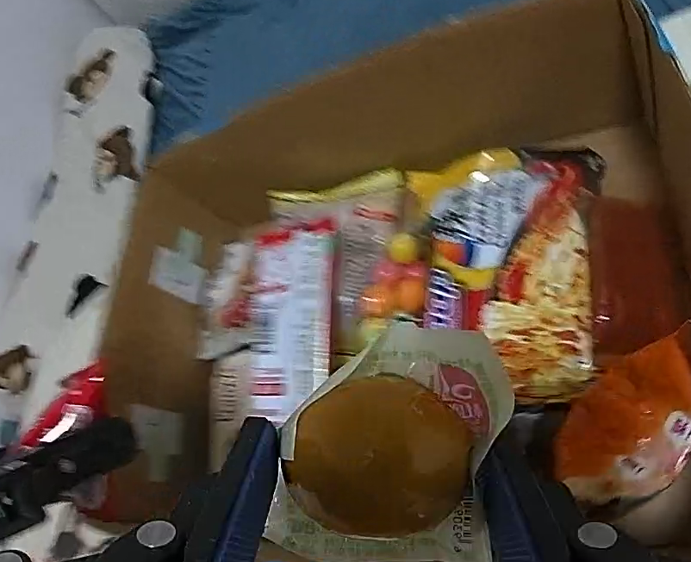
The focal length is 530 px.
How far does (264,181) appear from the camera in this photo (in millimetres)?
396

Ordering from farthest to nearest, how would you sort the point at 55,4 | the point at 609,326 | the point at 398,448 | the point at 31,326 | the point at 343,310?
1. the point at 55,4
2. the point at 31,326
3. the point at 343,310
4. the point at 609,326
5. the point at 398,448

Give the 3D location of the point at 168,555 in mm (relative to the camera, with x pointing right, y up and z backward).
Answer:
(-29, -43, -73)

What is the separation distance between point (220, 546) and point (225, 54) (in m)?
1.524

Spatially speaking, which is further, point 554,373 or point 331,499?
point 554,373

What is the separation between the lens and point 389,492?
104 millimetres

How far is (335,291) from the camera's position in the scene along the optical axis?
12.83 inches

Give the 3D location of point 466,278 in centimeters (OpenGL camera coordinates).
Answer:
(6.4, 0.1, -27.8)

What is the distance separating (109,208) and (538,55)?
3.859ft

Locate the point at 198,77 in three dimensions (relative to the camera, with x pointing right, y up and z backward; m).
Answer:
(-0.423, 0.579, -1.395)

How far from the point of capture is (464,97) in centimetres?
30.0

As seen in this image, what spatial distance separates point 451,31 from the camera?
0.846ft

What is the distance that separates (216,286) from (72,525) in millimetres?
277

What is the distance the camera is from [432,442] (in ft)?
0.346

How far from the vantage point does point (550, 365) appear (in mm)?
240

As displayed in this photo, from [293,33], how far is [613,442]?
4.364ft

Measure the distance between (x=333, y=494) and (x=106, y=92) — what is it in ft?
5.077

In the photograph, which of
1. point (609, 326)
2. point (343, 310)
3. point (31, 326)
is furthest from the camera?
point (31, 326)

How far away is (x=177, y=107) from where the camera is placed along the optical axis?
139.6 centimetres

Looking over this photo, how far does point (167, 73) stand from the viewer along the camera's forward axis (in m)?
1.481

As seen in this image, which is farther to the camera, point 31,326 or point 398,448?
point 31,326

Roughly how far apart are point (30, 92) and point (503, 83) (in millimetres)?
1544
